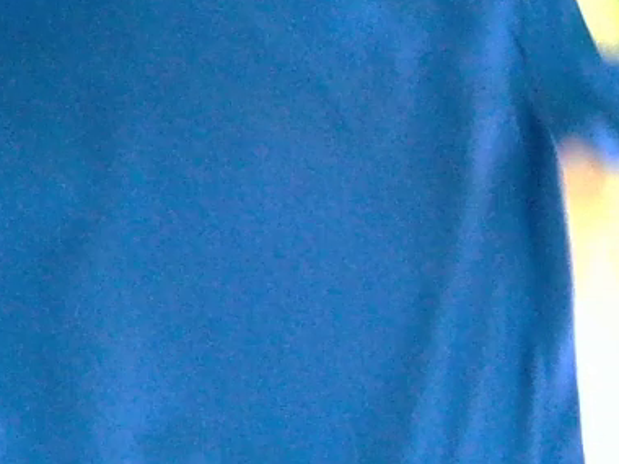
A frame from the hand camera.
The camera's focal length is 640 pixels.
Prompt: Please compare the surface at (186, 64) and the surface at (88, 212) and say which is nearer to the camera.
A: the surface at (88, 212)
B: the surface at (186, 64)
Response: A

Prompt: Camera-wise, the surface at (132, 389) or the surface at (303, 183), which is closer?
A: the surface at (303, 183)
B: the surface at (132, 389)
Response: B

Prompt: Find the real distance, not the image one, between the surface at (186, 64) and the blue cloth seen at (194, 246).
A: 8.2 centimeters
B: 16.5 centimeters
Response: A

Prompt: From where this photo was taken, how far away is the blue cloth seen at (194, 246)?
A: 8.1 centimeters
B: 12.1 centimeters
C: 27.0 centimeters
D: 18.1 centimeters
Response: C

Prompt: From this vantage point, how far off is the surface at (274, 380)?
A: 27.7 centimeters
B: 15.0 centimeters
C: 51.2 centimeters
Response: A

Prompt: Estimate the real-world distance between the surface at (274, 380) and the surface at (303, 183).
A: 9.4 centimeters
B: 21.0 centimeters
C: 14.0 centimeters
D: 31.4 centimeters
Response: A

